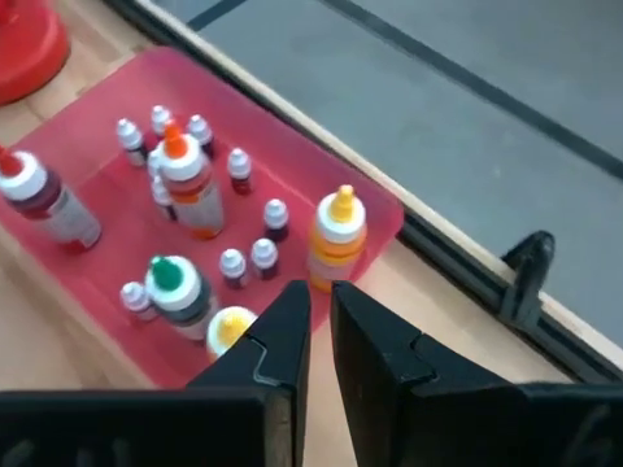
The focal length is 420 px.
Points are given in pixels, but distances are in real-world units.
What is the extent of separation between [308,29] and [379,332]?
1856 mm

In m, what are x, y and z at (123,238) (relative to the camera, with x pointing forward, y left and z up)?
(0.338, 0.154, -0.004)

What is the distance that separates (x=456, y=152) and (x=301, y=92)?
59.1 cm

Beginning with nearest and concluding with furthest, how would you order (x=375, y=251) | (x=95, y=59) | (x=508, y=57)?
(x=375, y=251) → (x=95, y=59) → (x=508, y=57)

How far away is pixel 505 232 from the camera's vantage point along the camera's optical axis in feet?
4.38

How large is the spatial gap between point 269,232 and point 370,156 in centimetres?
117.0

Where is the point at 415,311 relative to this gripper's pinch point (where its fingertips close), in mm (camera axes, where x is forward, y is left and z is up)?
(213, -74, -41)

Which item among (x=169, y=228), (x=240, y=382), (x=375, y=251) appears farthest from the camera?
(x=169, y=228)

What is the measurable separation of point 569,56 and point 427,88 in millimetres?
610

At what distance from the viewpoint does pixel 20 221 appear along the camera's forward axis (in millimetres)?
274

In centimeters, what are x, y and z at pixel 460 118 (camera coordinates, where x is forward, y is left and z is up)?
(153.5, -52.8, 41.0)

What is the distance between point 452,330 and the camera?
1.043 feet

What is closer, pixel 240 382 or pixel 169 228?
pixel 240 382

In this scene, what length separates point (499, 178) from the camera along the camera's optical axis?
1.43 meters

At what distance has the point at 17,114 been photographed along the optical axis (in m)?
0.39

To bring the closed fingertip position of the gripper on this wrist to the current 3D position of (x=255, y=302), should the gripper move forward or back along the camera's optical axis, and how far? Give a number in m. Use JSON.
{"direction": "forward", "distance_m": 0.210}

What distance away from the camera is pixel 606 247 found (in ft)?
4.37

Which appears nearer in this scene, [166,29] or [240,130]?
[240,130]

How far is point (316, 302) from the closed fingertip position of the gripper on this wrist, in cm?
21.4

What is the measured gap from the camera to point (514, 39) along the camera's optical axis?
1734mm

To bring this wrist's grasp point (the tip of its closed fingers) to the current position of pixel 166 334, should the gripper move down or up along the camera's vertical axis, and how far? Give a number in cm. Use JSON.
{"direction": "down", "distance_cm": 5.6}

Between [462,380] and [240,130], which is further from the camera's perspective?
[240,130]

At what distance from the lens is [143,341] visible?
303mm

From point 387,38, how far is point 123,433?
1.89 metres

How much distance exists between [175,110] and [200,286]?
0.743 feet

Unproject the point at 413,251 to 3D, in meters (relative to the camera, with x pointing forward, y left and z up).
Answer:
(0.344, -0.081, -0.014)

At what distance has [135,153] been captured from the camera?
35.2 cm
